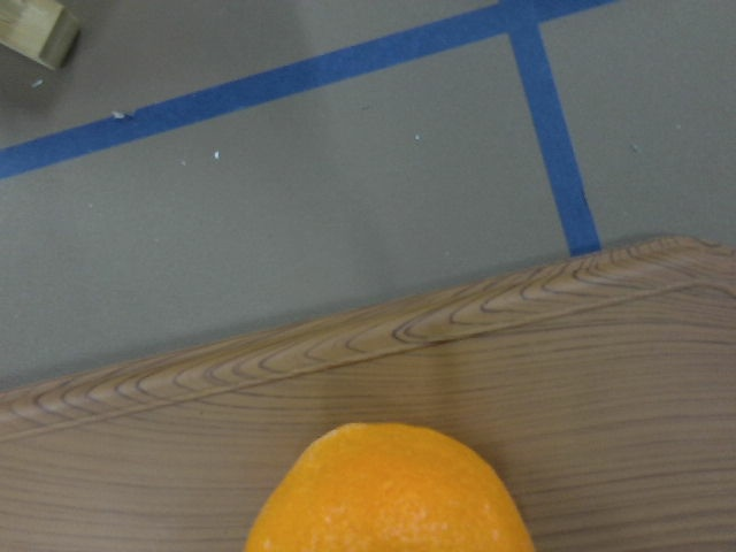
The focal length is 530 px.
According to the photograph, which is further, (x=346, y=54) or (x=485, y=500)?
(x=346, y=54)

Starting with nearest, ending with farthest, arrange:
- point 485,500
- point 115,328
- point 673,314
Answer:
point 485,500 → point 673,314 → point 115,328

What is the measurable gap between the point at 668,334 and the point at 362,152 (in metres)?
0.109

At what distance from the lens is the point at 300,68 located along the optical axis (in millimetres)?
177

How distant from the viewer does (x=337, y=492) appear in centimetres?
12.2

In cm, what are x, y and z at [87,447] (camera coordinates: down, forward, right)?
(5.4, 16.9, -8.9)

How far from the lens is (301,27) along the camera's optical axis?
17.7 centimetres

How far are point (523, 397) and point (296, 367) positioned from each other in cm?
7.0

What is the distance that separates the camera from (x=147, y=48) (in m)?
0.179

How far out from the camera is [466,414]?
0.162m

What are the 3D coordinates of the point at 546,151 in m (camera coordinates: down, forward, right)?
(-0.041, 0.173, 0.058)

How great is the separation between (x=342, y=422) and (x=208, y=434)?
0.138 feet

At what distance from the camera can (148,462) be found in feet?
0.550

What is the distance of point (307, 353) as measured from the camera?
165mm

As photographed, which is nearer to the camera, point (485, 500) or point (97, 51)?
point (485, 500)

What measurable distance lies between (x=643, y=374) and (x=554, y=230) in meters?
0.051

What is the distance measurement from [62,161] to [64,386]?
2.97 inches

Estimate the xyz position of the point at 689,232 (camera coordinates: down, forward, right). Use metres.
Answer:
(-0.015, 0.170, 0.103)

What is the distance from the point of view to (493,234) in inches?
6.83

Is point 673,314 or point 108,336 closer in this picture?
point 673,314

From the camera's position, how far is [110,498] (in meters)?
0.169

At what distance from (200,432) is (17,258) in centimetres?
8.8

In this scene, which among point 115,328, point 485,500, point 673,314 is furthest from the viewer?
point 115,328
